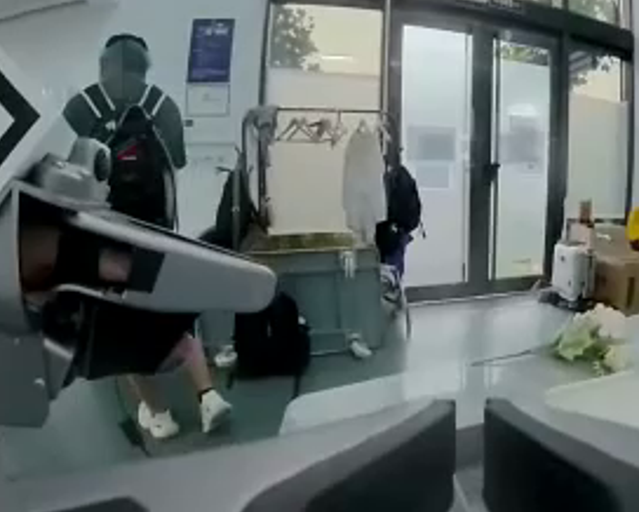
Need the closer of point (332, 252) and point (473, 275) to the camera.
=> Point (332, 252).
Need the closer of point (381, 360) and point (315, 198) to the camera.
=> Point (381, 360).
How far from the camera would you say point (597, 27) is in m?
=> ~2.29 metres.
